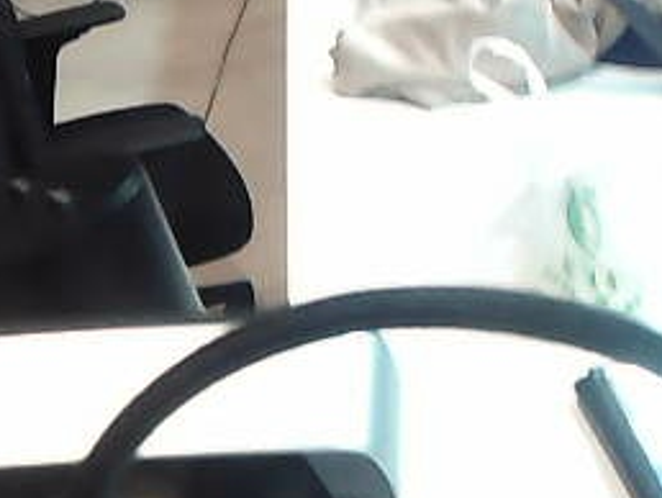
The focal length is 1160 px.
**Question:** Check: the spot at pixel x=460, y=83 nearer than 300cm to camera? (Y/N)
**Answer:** Y

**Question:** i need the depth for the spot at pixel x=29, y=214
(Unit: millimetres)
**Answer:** Close to 245mm.

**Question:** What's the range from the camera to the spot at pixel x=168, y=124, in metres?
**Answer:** About 1.837m from the camera.

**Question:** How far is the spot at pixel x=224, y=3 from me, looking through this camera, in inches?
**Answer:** The spot at pixel x=224, y=3 sits about 146.3in away.

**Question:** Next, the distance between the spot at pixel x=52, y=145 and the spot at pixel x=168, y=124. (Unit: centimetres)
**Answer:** Roughly 20.3cm.

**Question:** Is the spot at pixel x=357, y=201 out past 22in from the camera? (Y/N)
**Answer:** Y

